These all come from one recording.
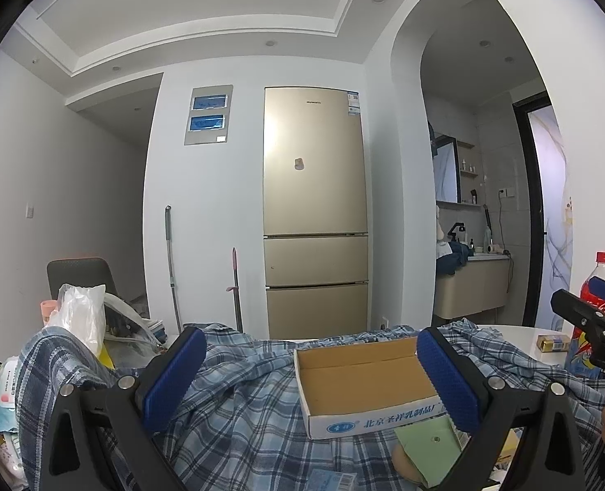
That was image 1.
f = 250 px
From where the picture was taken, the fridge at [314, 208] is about 1.23 metres away.
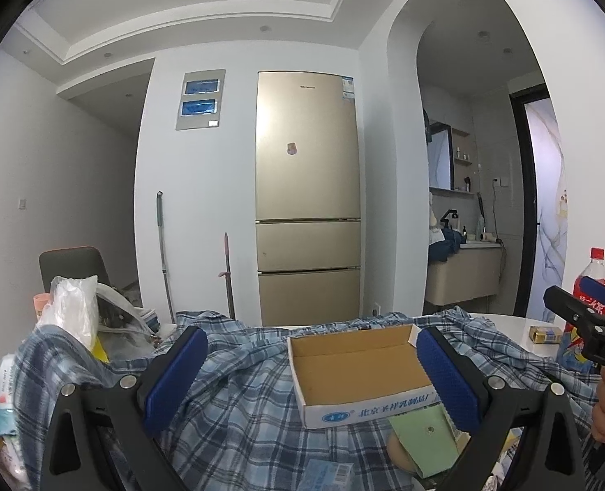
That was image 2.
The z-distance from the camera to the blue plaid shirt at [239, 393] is 0.29 metres.
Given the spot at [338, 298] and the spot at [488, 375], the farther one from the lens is the spot at [338, 298].
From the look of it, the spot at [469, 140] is 1.87 metres from the camera.
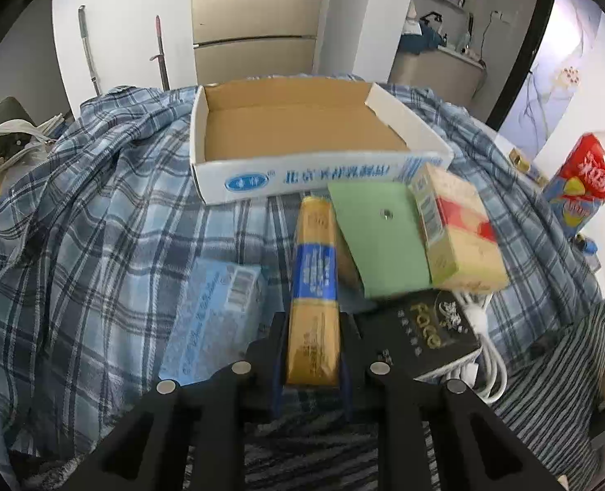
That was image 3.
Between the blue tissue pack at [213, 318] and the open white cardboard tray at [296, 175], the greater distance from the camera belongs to the open white cardboard tray.
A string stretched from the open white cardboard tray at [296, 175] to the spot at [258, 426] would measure 0.16 metres.
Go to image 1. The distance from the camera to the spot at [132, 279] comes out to 3.07 metres.
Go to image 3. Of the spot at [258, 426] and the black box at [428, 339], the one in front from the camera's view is the spot at [258, 426].
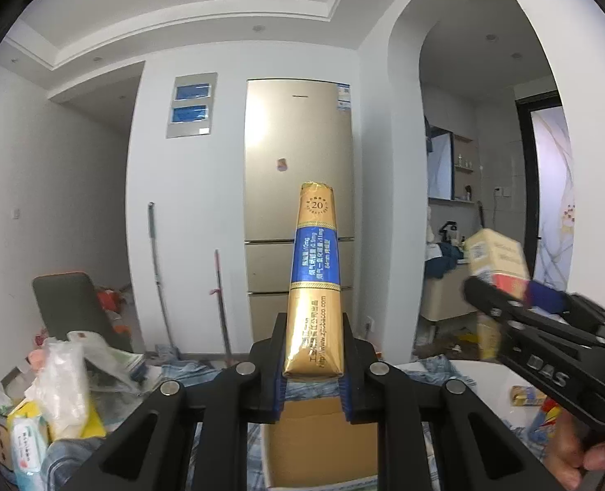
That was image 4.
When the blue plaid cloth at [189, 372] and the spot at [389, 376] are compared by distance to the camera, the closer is the spot at [389, 376].
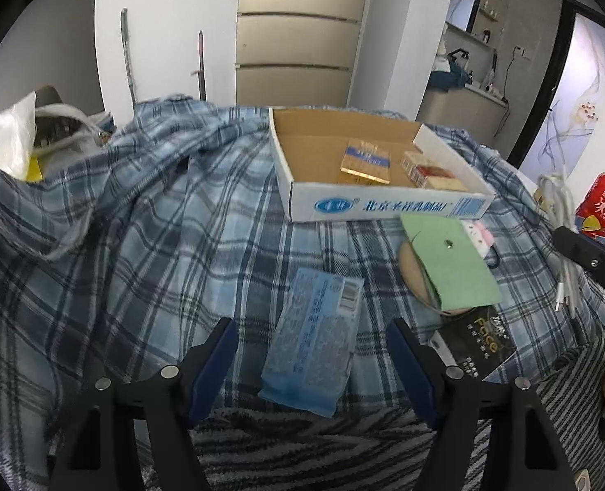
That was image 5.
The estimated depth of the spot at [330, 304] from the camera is 0.13 metres.
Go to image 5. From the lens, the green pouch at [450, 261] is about 0.17 metres away.
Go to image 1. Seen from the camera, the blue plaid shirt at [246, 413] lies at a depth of 0.27 metres.
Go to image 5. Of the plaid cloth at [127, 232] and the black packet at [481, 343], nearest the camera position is the black packet.
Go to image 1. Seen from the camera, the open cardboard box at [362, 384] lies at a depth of 0.34 metres.
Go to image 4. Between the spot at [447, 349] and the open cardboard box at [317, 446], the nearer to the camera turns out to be the open cardboard box at [317, 446].
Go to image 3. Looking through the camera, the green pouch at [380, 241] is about 0.15 metres away.
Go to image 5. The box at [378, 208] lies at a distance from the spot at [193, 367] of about 0.19 metres.
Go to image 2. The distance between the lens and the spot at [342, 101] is 1.19 metres.
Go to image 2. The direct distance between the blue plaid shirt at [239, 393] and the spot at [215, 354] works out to 0.10 metres.
